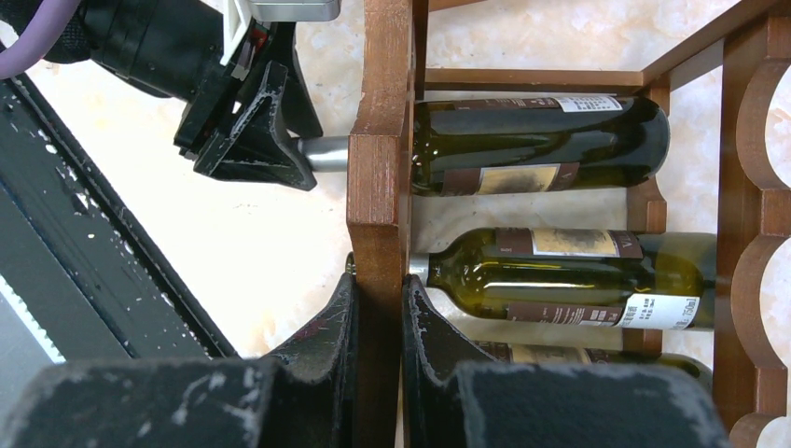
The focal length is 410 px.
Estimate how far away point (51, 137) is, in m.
0.394
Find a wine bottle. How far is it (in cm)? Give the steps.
Location: (624, 279)
Edges: (561, 323), (564, 230)
Apparent size = √((564 − 561)² + (323 − 230)²) = 93 px
Actual size ≈ 6.9 cm
Distance = focal length × actual size / apparent size = 410 × 6.9 / 93 = 30.4 cm
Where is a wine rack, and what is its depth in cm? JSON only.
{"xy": [742, 42], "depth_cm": 21.9}
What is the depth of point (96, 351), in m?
0.385
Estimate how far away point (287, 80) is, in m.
0.282
